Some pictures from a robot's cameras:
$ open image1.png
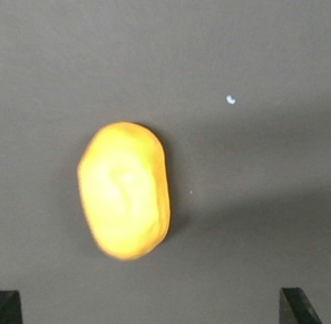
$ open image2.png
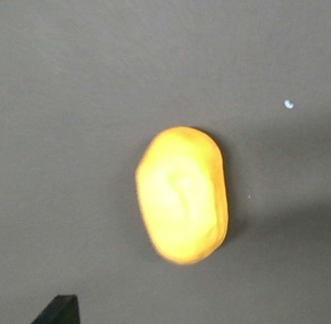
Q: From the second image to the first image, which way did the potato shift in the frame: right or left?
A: Left.
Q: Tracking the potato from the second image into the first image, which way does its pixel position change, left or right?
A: Left.
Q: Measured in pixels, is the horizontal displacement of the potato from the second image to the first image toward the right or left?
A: Left.
